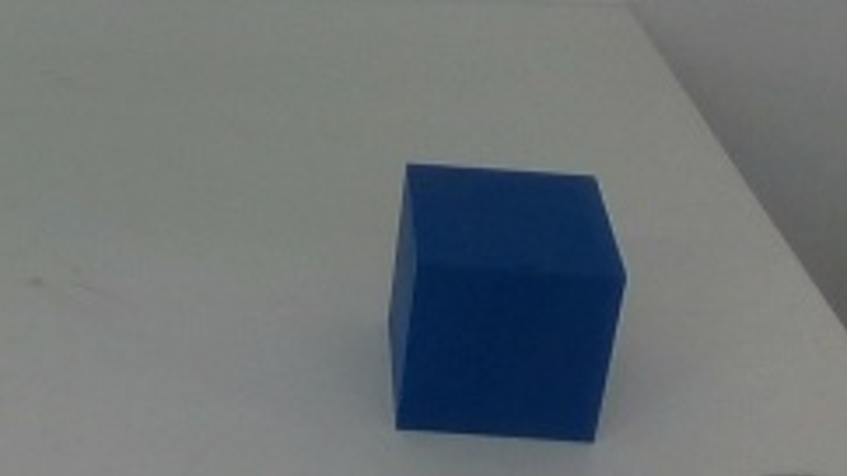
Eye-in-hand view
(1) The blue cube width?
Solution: about 54 mm
